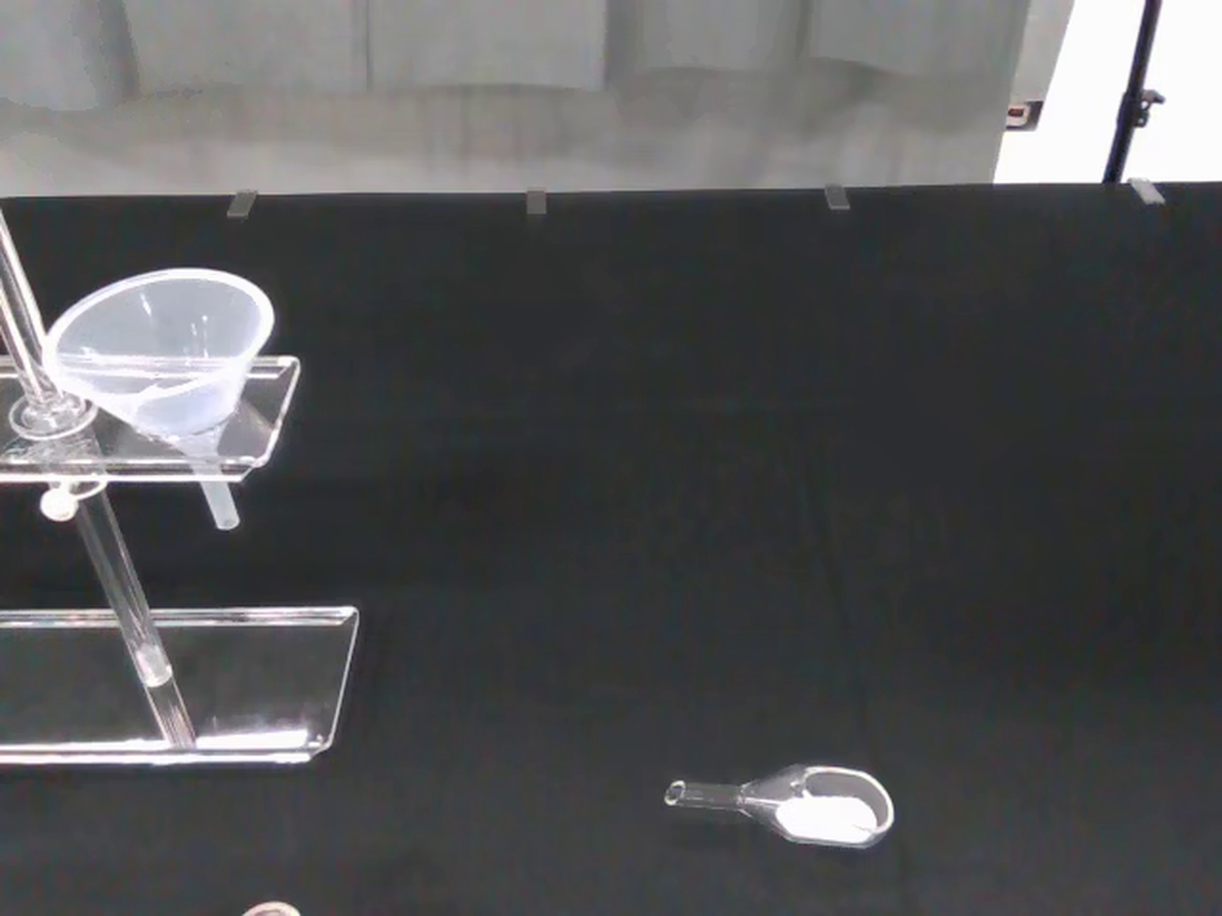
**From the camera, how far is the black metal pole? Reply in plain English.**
The distance between the lens and the black metal pole is 139.5 cm.

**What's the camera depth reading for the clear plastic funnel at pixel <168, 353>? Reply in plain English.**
In this image, the depth of the clear plastic funnel at pixel <168, 353> is roughly 50.6 cm.

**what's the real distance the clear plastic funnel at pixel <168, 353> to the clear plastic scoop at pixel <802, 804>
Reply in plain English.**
The clear plastic scoop at pixel <802, 804> lies at a distance from the clear plastic funnel at pixel <168, 353> of about 35.6 cm.

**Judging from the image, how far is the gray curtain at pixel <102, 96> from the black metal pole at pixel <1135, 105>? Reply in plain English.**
Measured in 3D, the distance from the gray curtain at pixel <102, 96> to the black metal pole at pixel <1135, 105> is 113.7 cm.

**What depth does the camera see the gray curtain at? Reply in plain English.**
In this image, the depth of the gray curtain is roughly 110.8 cm.

